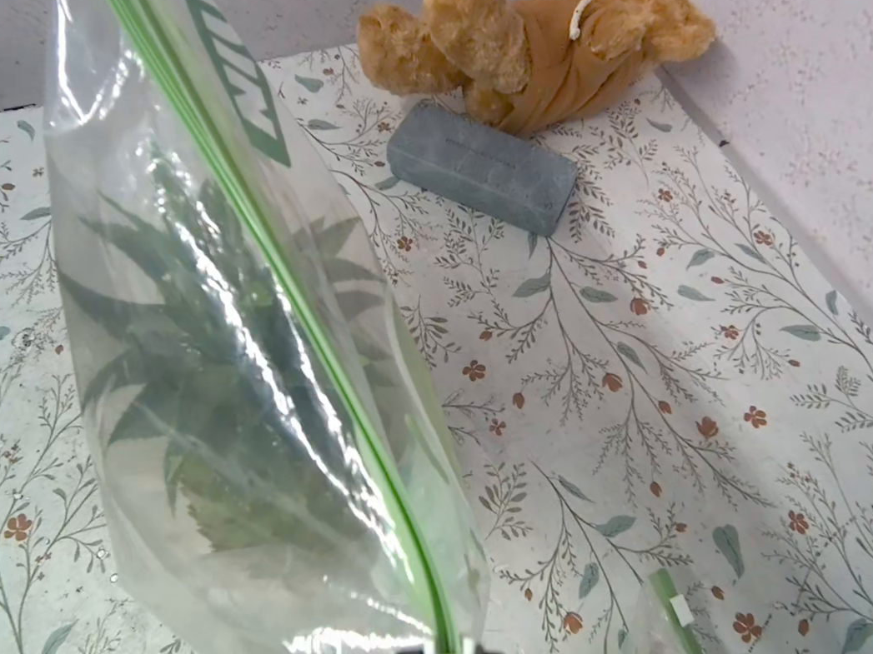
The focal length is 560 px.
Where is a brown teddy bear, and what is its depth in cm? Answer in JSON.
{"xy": [544, 59], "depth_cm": 46.9}
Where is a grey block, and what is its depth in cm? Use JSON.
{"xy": [471, 163], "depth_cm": 48.6}
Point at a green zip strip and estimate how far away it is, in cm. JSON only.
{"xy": [660, 580], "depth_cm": 32.8}
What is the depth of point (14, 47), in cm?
55.0
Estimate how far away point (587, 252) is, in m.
0.494
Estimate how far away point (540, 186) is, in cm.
47.9
